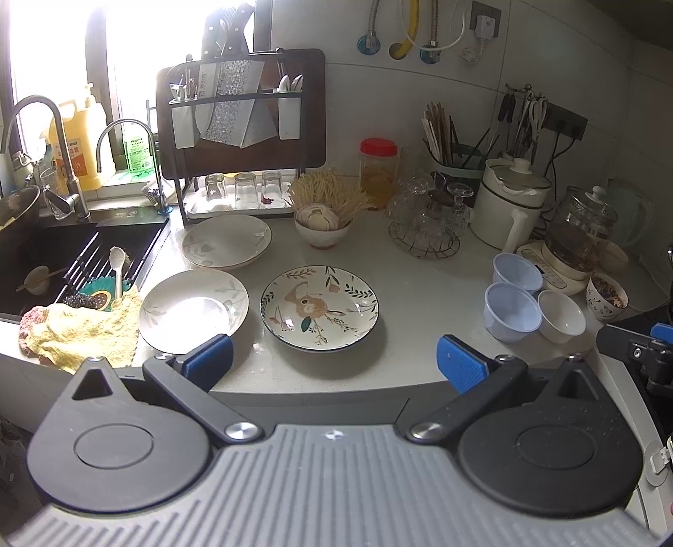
the point at (102,290) distance to camera (m): 0.587
the point at (504,20) ↔ the point at (102,290) distance (m): 1.228
the point at (211,290) distance to camera (m): 0.507
sensor-to-point at (292,463) distance (m): 0.050
depth gap the point at (480,280) vs the point at (280,338) (m): 0.175
the point at (521,186) camera depth (m): 0.589
depth at the point at (504,20) (m): 0.561
distance between the point at (280,338) and the point at (521,186) (m): 0.577
